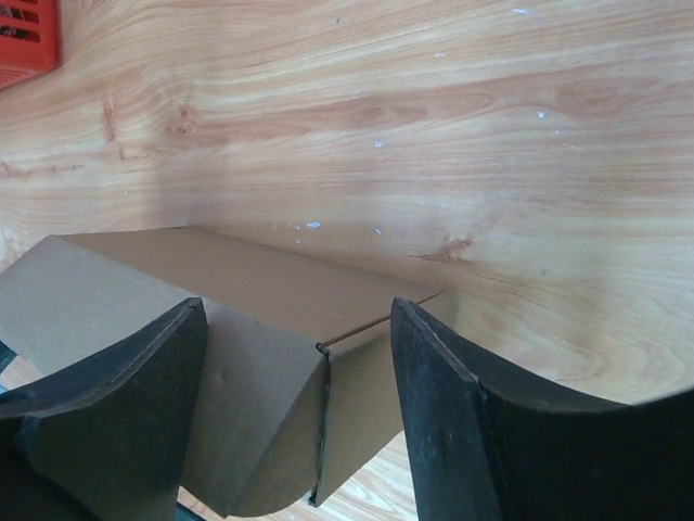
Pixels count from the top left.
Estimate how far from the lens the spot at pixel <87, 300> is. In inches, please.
6.9 inches
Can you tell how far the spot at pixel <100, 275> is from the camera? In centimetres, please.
18.3 centimetres
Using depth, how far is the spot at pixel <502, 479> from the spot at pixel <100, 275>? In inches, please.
6.7 inches
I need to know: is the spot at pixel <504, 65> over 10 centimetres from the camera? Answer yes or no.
Yes
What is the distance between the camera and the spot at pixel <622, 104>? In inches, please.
6.6 inches
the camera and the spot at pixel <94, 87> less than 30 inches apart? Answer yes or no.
Yes
